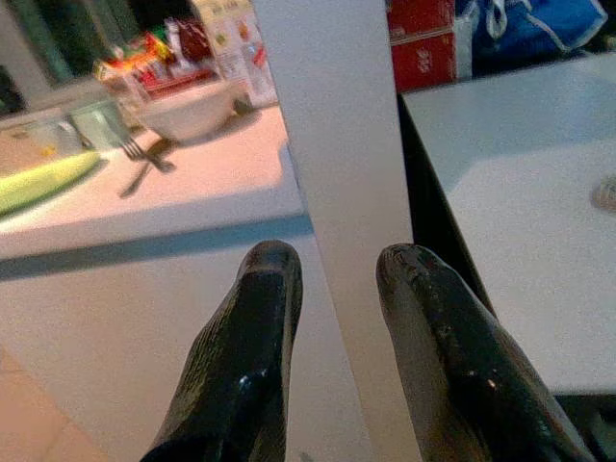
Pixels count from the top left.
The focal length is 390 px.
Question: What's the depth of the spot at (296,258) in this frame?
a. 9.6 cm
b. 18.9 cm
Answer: a

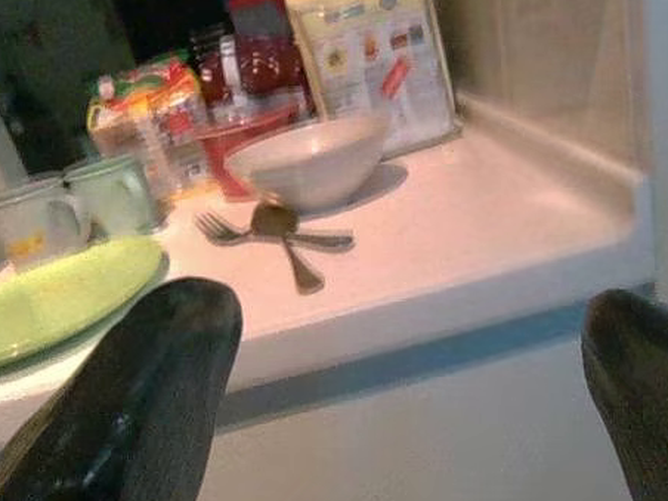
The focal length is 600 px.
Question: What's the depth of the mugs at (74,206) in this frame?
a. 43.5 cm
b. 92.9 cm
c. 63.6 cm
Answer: c

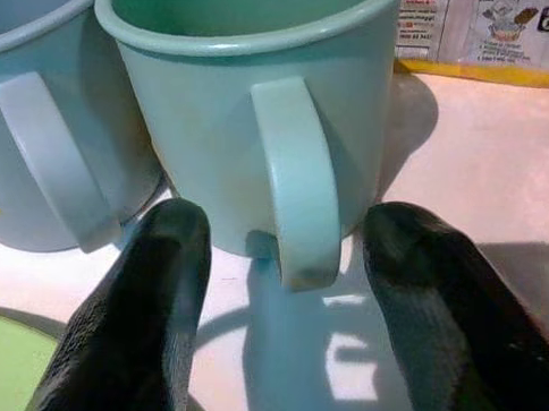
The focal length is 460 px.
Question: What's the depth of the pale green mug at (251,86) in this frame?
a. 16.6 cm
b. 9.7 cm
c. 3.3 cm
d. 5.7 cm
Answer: b

